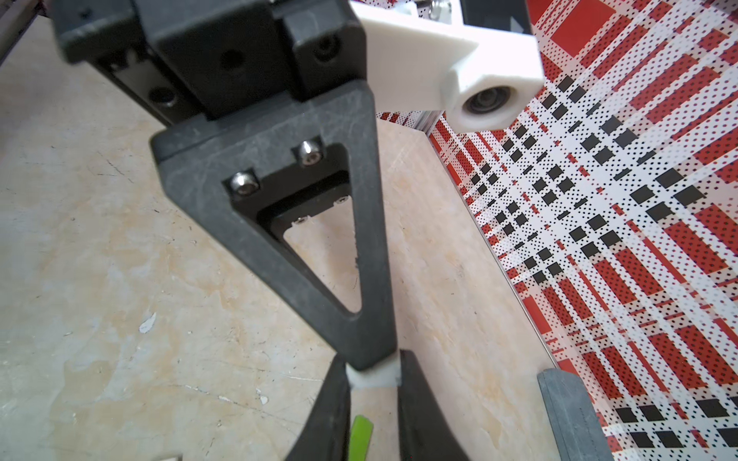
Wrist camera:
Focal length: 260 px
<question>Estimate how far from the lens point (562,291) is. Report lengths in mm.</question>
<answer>approx. 488 millimeters</answer>
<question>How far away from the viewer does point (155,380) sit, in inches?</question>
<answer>approx. 8.2 inches</answer>
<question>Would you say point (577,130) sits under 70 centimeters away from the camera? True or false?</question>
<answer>true</answer>
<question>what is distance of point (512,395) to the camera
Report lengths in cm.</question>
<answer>approx. 36.8 centimeters</answer>
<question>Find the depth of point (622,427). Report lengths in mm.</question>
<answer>approx. 413 millimeters</answer>
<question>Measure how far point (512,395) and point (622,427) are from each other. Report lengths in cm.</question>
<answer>approx. 22.1 centimeters</answer>
